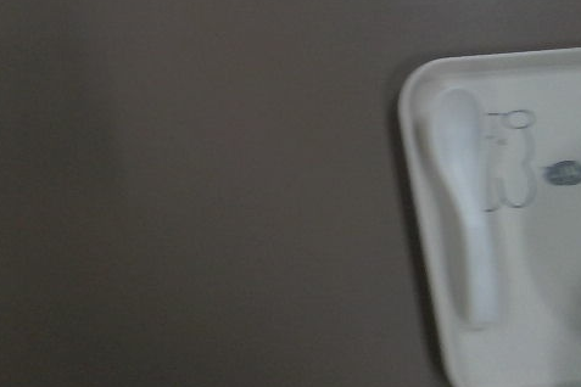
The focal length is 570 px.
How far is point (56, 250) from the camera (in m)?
0.32
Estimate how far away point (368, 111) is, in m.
0.35
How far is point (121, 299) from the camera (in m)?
0.32
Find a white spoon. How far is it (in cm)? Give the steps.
Location: (457, 115)
Edges: (451, 89), (474, 327)
Size in pixels = √((474 − 451)² + (327 − 89)²) = 239 px
Actual size ≈ 14.5 cm
Depth = focal length × actual size ÷ size in pixels = 570 × 14.5 ÷ 239 = 34.6 cm
